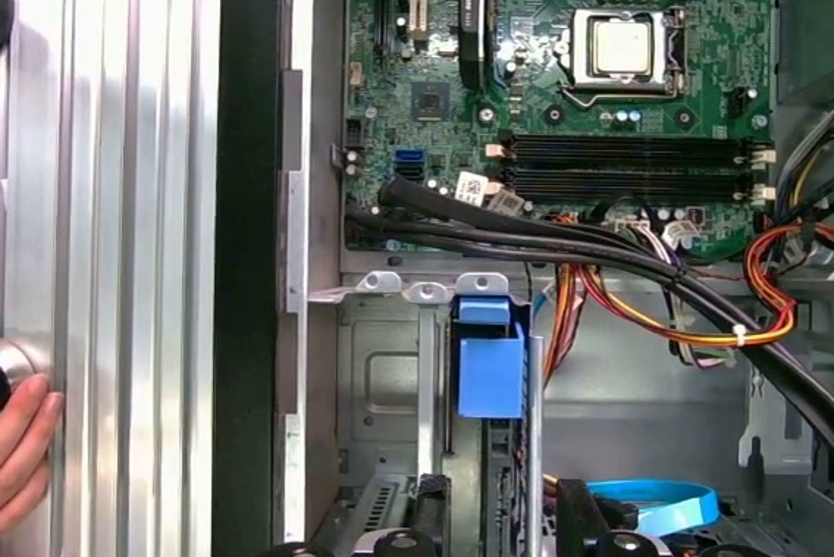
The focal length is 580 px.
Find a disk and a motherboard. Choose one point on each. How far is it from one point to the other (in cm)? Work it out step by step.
Disk: pixel (488, 371), depth: about 19.1 cm
Motherboard: pixel (588, 87), depth: about 32.7 cm
Difference in the image plane: about 14.9 cm
Depth difference = 32.7 - 19.1 = 13.6 cm
Total distance = sqrt(difference in the image plane^2 + depth difference^2) = sqrt(14.9^2 + 13.6^2) = 20.2 cm
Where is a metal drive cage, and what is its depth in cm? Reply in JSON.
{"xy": [428, 388], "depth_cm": 19.5}
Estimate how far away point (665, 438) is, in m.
0.346
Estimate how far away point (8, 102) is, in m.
0.349
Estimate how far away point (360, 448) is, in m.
0.342
